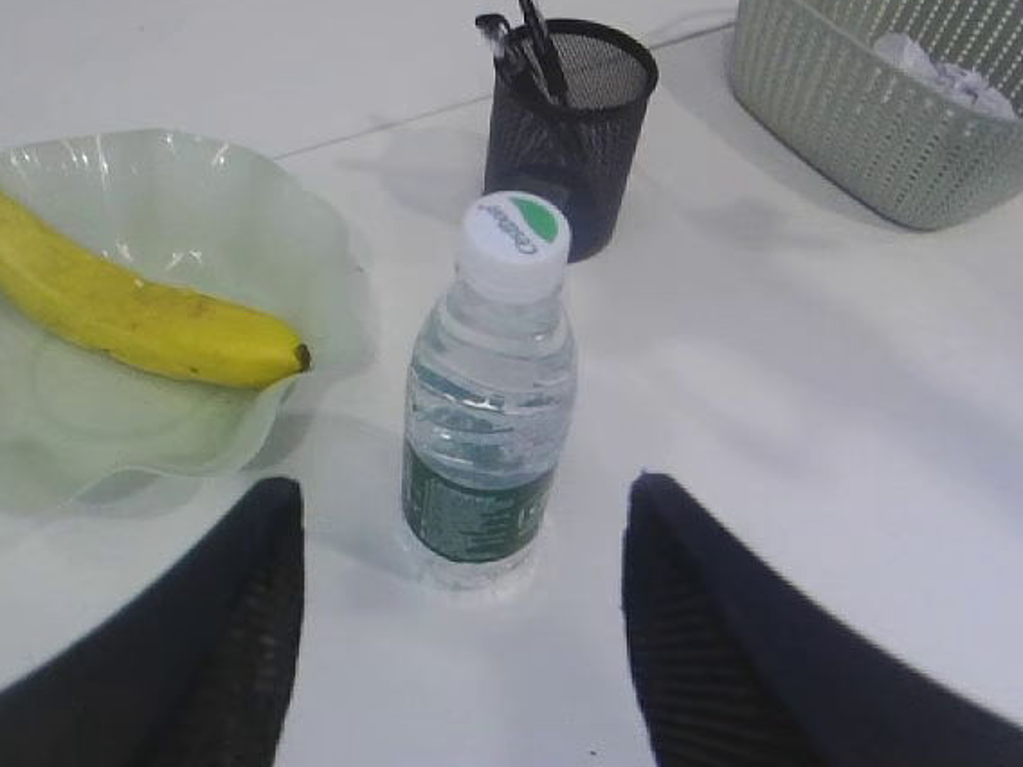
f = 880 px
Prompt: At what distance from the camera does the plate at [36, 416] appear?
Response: 40.4 centimeters.

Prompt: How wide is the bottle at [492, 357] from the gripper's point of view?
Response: 5.5 centimeters.

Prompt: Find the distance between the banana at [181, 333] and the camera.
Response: 39.3 centimeters.

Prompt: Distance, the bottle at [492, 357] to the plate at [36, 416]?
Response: 24.2 centimeters.

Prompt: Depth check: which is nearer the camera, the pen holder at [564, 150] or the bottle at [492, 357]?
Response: The bottle.

